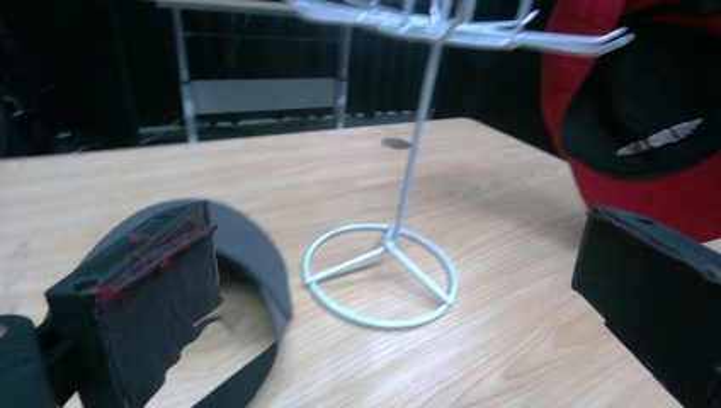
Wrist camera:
Q1. Of the surface at [274, 373] and the surface at [364, 45], which has the smaller depth?
A1. surface at [274, 373]

Q2. What's the extra depth of the surface at [351, 70] beyond the surface at [153, 79], in inches?
A2. 19.9

Q3. Does the camera see the surface at [366, 186] at a greater distance than the surface at [602, 213]?
A3. yes

Q4. Tell me the distance from the viewpoint to the surface at [296, 357]. [inches]
A4. 9.9

Q5. How far does the surface at [274, 373] sit from the surface at [351, 70], in inches?
A5. 94.7

